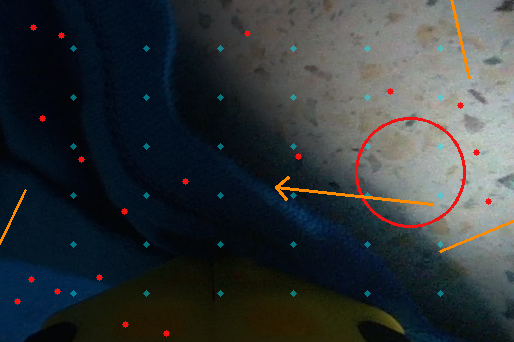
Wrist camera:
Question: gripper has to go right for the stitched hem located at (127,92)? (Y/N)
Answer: N

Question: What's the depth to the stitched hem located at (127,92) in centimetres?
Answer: Roughly 7.1 centimeters

